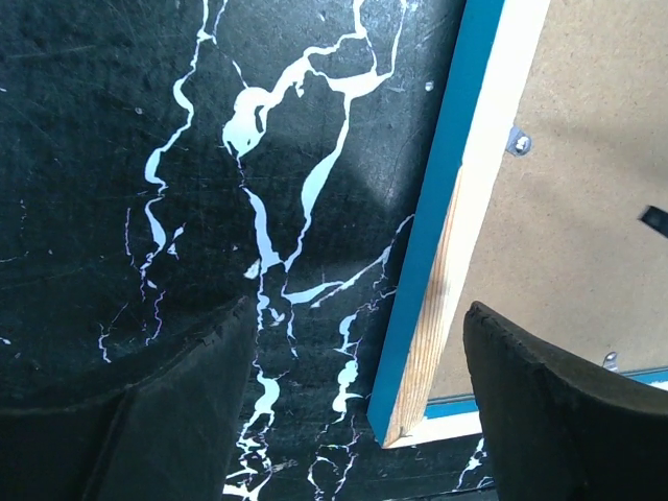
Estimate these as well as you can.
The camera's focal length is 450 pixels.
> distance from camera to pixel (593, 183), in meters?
Its depth is about 0.165 m.
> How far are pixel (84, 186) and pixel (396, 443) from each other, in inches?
About 5.9 in apart.
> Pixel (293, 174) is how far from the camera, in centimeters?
Around 14.3 cm.
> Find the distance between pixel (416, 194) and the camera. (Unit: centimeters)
15.9 cm or so.
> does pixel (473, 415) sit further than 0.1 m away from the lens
yes
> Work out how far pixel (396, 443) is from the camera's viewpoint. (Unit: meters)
Its depth is about 0.187 m.
